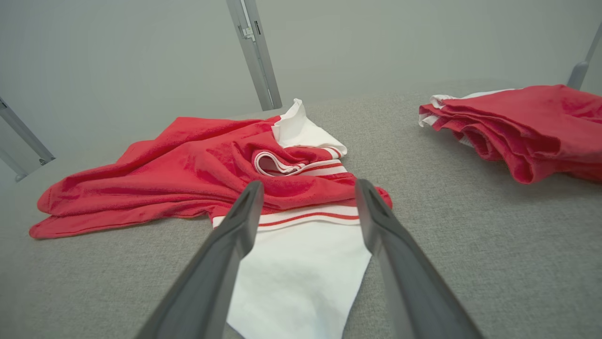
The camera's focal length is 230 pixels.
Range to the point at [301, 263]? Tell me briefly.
178 millimetres from the camera.

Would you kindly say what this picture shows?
A gripper's two dark fingers reach over a crumpled red and white cloth item on a grey surface, with a folded pile of similar fabric to the right.

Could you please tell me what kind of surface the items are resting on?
A flat, speckled grey surface

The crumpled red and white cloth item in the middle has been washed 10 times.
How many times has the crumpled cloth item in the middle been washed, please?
10 times

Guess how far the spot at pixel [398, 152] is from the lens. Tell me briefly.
That's 263 millimetres.

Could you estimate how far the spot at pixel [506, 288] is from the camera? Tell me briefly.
148 millimetres, roughly.

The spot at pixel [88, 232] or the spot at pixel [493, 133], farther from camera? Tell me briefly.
The spot at pixel [88, 232] is farther.

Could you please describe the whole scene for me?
A crumpled red cloth item with white sections and striped bands lies on a grey surface, with two dark gripper fingers in front of it. To the right is a folded stack of red and white fabric. Behind them is a plain pale grey background with some metal strips or posts.

